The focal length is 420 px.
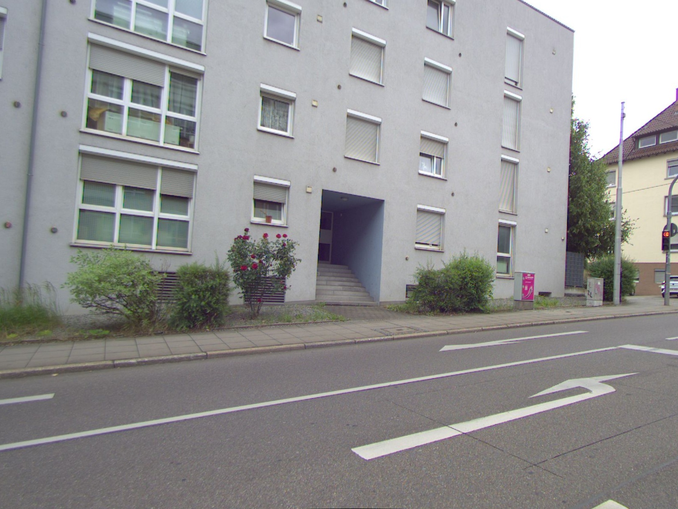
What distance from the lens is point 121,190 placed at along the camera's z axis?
11.4m

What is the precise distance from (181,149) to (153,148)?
702 millimetres

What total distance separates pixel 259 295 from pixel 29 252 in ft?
17.7

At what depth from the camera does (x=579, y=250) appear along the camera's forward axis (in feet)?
68.7

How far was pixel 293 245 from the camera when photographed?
13343 millimetres

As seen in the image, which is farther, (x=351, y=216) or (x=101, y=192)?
(x=351, y=216)

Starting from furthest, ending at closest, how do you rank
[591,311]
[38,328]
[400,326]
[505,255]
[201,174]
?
1. [505,255]
2. [591,311]
3. [201,174]
4. [400,326]
5. [38,328]

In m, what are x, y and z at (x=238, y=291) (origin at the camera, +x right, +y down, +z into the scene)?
(-2.95, 1.06, 12.51)

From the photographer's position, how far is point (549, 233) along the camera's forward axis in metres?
19.4

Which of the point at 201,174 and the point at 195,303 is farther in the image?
the point at 201,174

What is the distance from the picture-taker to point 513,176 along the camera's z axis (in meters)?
18.5

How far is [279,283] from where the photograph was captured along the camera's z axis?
35.5 feet

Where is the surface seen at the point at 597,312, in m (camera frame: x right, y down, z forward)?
(8.49, 1.83, 13.28)

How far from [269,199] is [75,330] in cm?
773

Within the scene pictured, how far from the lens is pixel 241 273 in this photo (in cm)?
1074

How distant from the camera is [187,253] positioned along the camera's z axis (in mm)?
11864

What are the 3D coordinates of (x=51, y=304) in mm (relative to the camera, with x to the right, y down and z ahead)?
(-6893, 1164, 10389)

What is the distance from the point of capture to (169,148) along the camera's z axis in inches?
459

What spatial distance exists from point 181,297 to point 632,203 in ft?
128

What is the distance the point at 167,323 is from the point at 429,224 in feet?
33.7

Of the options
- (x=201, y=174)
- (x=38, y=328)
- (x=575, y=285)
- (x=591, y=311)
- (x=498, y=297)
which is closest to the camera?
(x=38, y=328)

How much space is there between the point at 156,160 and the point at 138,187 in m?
0.87

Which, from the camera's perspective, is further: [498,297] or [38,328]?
[498,297]
